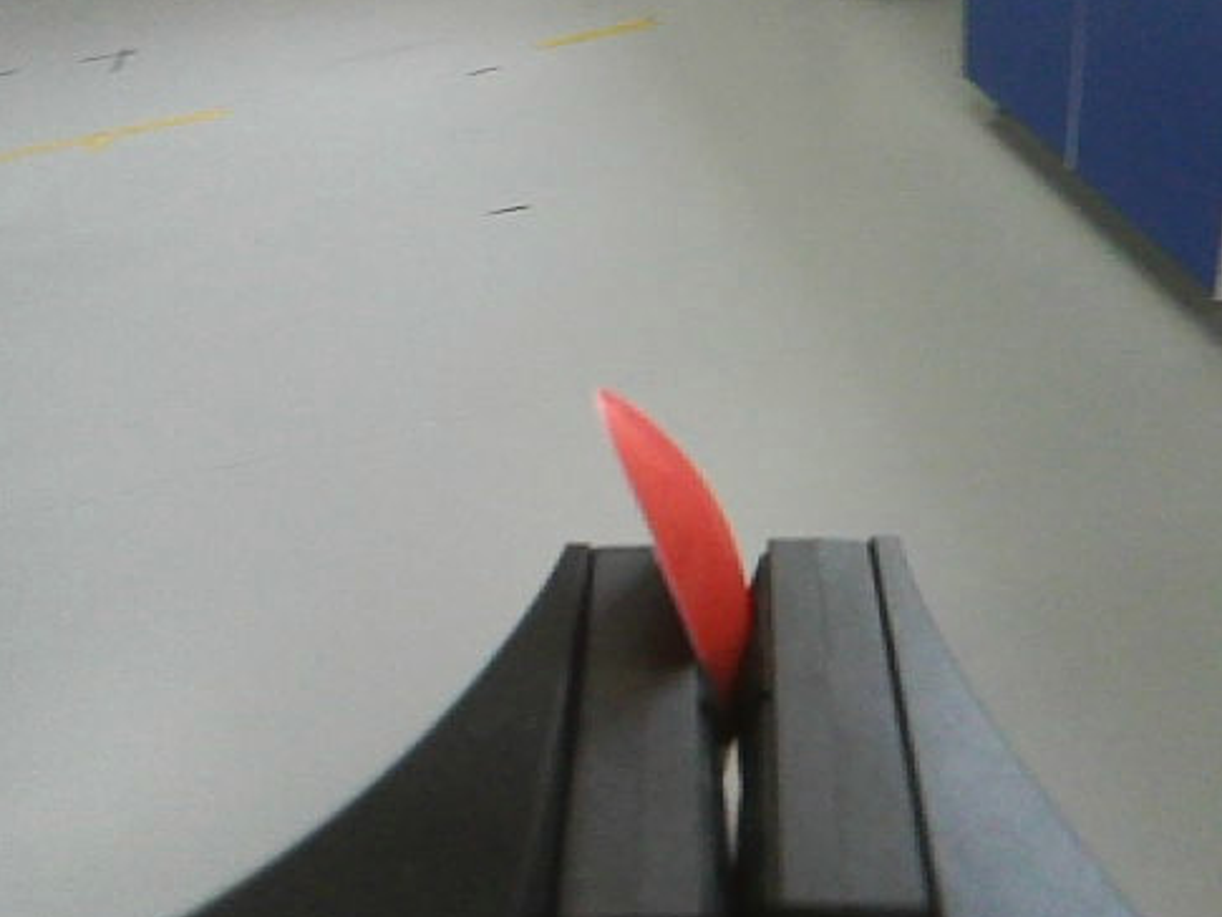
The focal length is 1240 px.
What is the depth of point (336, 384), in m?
1.819
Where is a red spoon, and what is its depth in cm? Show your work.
Position in the image: (699, 558)
Endpoints: (644, 415), (740, 664)
Apparent size = sqrt((740 - 644)**2 + (664 - 415)**2) = 267 px
Physical size ~ 2.3 cm
Depth = focal length * physical size / apparent size = 1240 * 2.3 / 267 = 10.7 cm
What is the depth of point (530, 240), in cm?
209.4
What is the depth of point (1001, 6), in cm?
205.9
